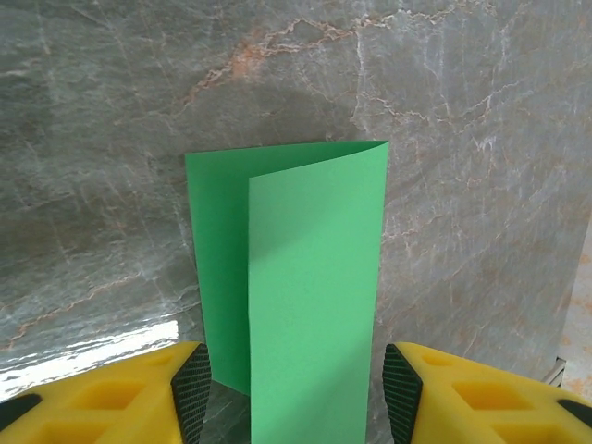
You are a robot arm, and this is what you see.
Only counting the approach direction, the paper at 314,296 is forward of the fingertip plane by 4.5 cm.
The horizontal offset in the image from the tool tip to the paper at 314,296 is 0.7 cm right.
